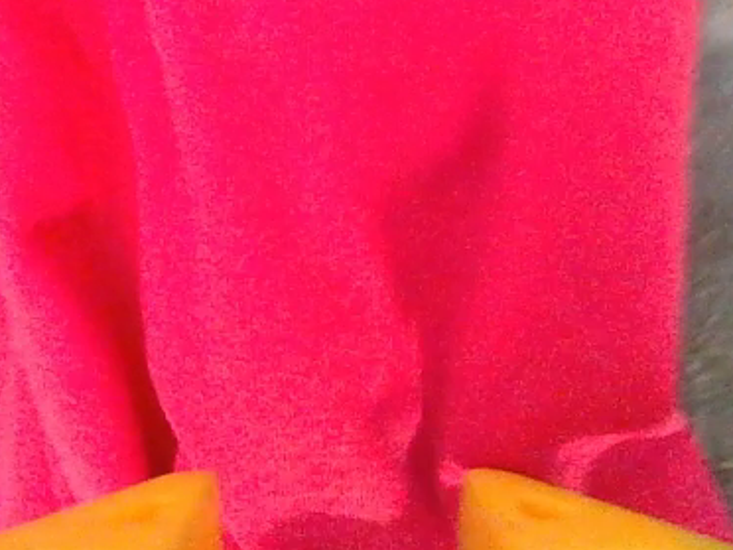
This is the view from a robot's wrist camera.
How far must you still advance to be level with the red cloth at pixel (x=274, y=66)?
3.9 centimeters

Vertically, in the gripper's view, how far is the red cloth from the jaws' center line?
up 4.4 centimeters

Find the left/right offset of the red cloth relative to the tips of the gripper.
left 0.9 centimeters

